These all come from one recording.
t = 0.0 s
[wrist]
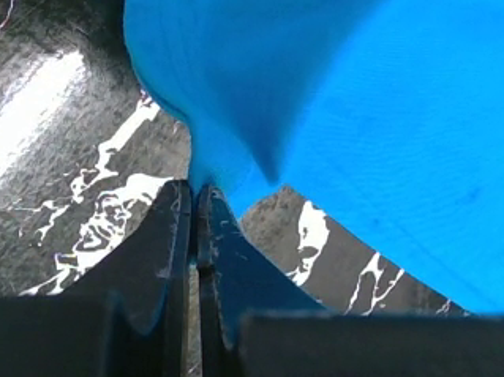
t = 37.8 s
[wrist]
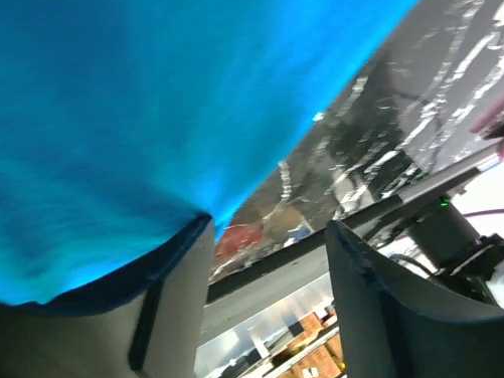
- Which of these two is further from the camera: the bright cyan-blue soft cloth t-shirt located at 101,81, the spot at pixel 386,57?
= spot at pixel 386,57
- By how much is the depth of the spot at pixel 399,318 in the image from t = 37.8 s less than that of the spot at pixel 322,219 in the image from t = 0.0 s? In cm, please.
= 21.8
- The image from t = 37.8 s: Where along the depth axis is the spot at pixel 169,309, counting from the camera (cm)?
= 9.2
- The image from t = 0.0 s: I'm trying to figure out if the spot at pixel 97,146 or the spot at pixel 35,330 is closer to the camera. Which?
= spot at pixel 35,330
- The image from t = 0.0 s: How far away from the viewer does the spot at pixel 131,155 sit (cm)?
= 23.0
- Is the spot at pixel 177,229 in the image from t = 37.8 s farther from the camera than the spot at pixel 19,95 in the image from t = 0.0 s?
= No.
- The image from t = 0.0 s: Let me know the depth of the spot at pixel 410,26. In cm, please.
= 21.7
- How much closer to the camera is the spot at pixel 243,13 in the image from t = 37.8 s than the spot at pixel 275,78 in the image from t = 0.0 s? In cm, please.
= 11.8
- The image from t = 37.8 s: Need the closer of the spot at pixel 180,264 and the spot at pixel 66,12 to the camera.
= spot at pixel 66,12
